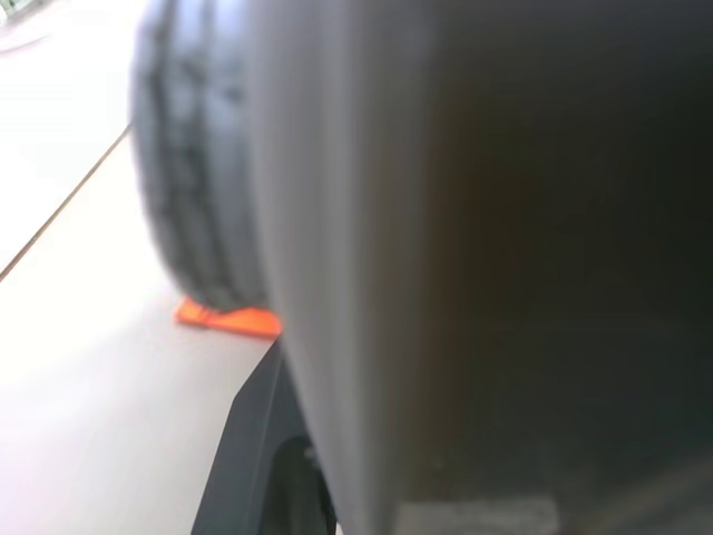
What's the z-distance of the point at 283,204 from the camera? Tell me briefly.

0.058 m or so.

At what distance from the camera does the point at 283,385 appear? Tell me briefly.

It's about 0.066 m away.

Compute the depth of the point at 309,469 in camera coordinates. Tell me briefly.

Close to 0.063 m.

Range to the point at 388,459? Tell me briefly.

It's about 0.060 m away.

